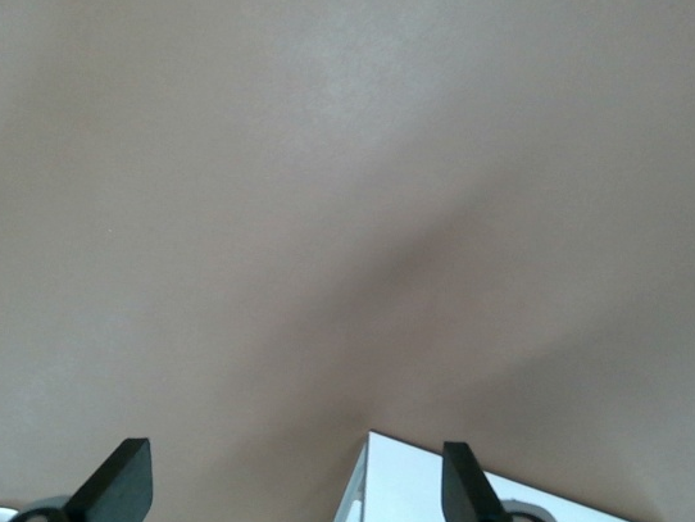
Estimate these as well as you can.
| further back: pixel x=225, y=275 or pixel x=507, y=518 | Pixel x=225, y=275. |
